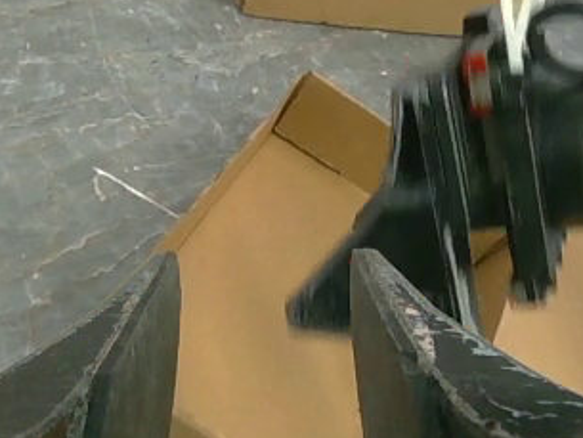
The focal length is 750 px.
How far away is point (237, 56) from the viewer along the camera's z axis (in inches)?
22.96

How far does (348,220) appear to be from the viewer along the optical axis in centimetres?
53.4

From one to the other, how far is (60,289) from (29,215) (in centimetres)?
5.1

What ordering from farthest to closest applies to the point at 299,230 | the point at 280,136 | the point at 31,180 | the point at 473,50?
the point at 280,136 > the point at 299,230 > the point at 31,180 > the point at 473,50

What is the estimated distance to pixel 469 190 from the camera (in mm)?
255

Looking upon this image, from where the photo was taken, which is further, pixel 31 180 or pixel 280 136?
pixel 280 136

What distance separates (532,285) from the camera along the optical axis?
10.55 inches

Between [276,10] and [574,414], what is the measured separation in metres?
0.58

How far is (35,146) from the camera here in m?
0.46

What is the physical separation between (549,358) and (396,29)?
324 millimetres

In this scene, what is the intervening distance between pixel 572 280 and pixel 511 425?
56.7 cm

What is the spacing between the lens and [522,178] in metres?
0.25

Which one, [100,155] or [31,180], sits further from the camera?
[100,155]

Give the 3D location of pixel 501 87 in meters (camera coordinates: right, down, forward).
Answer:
(0.068, -0.043, 0.243)

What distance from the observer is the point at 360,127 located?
1.719 ft

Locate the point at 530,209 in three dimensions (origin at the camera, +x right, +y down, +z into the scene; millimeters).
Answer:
(81, -4, 256)

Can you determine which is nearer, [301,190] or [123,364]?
[123,364]

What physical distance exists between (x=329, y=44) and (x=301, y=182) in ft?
0.54

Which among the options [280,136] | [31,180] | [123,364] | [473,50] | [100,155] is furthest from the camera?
[280,136]

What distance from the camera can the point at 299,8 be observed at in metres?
0.63

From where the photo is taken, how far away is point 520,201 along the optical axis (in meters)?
0.26

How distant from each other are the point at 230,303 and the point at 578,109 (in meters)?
0.26

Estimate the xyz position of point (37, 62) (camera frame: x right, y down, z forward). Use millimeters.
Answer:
(-174, -107, 499)
